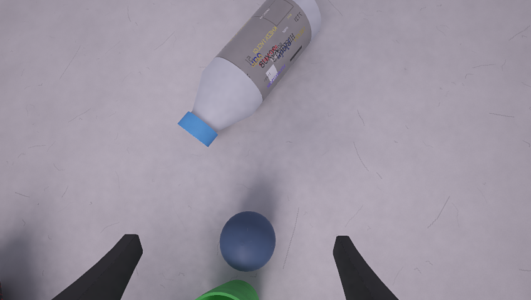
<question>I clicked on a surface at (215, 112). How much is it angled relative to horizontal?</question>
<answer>Approx. 44 deg</answer>
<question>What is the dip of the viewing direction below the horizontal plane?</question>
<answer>Approx. 73 deg</answer>
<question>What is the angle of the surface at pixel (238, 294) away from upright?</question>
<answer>Approx. 6 deg</answer>
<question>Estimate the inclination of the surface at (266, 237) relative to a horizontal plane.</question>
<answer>Approx. 50 deg</answer>
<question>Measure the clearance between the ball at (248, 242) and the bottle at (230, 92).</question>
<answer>Approx. 5.8 cm</answer>
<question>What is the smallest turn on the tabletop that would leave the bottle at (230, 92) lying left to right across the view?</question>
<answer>Approx. 53 deg</answer>
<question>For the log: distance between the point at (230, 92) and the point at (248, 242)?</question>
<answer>Approx. 10.4 cm</answer>
